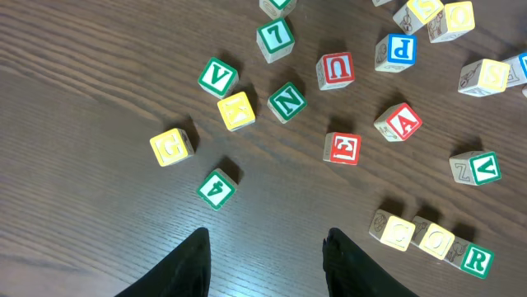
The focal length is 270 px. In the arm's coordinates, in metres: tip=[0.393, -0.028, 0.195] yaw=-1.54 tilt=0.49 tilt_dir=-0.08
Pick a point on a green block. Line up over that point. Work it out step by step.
Green block: at (476, 264)
Going straight down, the gripper lands at: (253, 184)
Gap right in the image ≈ 0.233 m
Gap up in the image ≈ -0.079 m
Image right, in the arm's axes = (cos(yaw), sin(yaw)) = (cos(-1.54), sin(-1.54)) = (0.031, -1.000)
Image up, in the arm's axes = (-sin(yaw), cos(yaw)) = (1.000, 0.031)
Move = gap right * image right + gap up * image up = 0.233 * (0.031, -1.000) + (-0.079) * (1.000, 0.031) = (-0.072, -0.235) m
Target = tip + move = (0.393, -0.028) + (-0.072, -0.235) = (0.321, -0.263) m
Distance to move = sqrt((-0.072)^2 + (-0.235)^2) = 0.246 m
Lined up before moving (within 0.02 m)? 0.246 >= 0.02, so no
